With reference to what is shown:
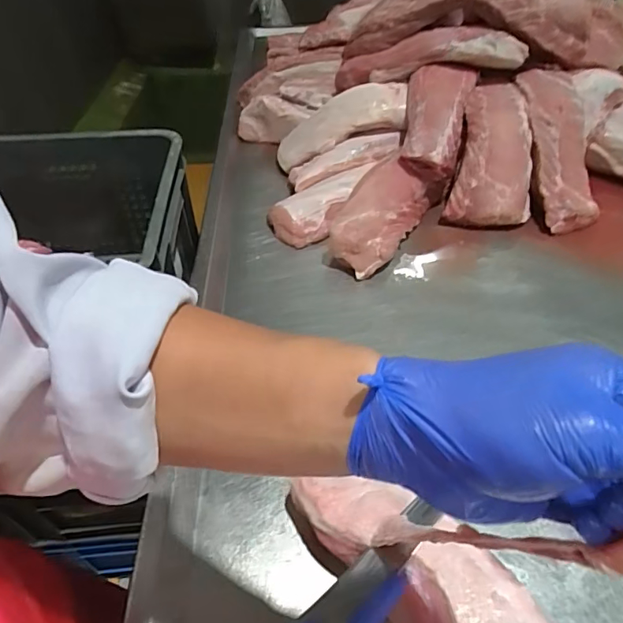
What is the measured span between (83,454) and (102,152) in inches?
27.03

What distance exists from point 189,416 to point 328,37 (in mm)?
1121

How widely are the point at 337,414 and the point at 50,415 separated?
5.76 inches

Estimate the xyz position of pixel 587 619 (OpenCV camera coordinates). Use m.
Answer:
(0.257, 0.286, 0.455)

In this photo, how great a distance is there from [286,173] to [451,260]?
40.1 cm

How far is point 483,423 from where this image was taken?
0.19m

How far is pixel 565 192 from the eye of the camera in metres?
0.90

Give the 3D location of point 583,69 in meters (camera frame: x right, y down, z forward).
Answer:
(0.577, -0.514, 1.037)

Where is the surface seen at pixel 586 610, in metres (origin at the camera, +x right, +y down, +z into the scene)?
(0.258, 0.281, 0.460)

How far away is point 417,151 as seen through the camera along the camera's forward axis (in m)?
0.89

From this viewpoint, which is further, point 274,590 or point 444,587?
point 274,590

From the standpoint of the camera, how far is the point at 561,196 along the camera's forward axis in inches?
35.47

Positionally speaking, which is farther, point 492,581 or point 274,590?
point 274,590

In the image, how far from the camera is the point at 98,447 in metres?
0.22

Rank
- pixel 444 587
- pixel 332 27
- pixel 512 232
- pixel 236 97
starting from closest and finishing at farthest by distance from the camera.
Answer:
pixel 444 587
pixel 512 232
pixel 332 27
pixel 236 97

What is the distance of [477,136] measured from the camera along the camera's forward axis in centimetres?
90.6

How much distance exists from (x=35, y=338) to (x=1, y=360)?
0.74 inches

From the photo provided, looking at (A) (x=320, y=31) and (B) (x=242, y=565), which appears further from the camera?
(A) (x=320, y=31)

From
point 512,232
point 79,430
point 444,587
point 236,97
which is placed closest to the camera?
point 79,430

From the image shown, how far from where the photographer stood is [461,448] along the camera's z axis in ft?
0.62

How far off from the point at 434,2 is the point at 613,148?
45.9 cm

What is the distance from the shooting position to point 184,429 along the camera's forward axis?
0.769ft

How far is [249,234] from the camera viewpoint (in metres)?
0.89
